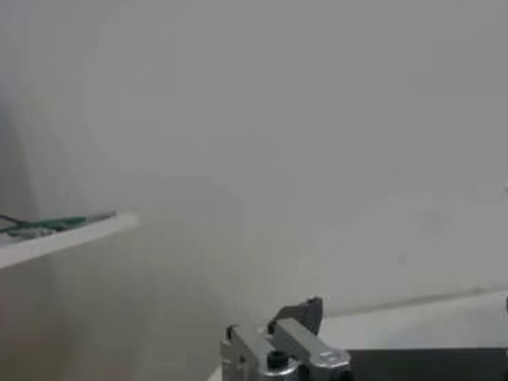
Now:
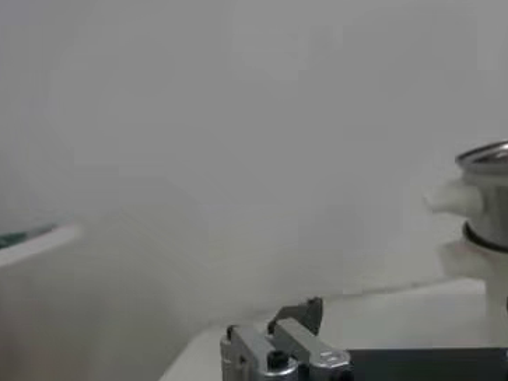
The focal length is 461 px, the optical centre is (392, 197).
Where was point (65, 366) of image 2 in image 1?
[116, 357]
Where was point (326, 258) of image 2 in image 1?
[384, 259]
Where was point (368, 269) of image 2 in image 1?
[428, 273]
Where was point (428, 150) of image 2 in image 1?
[497, 146]
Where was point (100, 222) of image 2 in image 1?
[156, 212]
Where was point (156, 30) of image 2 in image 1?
[219, 17]
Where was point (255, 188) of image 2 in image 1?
[312, 182]
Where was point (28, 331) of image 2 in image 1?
[83, 320]
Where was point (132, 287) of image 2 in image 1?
[184, 281]
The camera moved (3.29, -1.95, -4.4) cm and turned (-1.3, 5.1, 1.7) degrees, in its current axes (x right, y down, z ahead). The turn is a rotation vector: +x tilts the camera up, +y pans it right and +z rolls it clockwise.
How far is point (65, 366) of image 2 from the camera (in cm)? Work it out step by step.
In image 1: (116, 357)
Lens distortion: small
Corrected for the turn = (116, 357) rotated by (1.3, -5.1, -1.7) degrees = (65, 364)
Disparity in y = 364 - 366 = -2 px, too small to triangulate
Estimated depth ≈ 73.6 cm
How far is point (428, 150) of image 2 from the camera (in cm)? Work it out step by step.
In image 1: (497, 146)
Lens distortion: small
Corrected for the turn = (497, 146) rotated by (1.3, -5.1, -1.7) degrees = (453, 134)
Disparity in x = 453 - 428 = 25 px
Pixels from centre = 453 - 392 = 61 px
Depth = (focal length · move right - pixels from centre · move ahead) / disparity = (461 · 3.29 - 61 · (-4.4)) / 25 = (1516.69 - (-268.4)) / 25 = 1785.09 / 25 = 71.4 cm
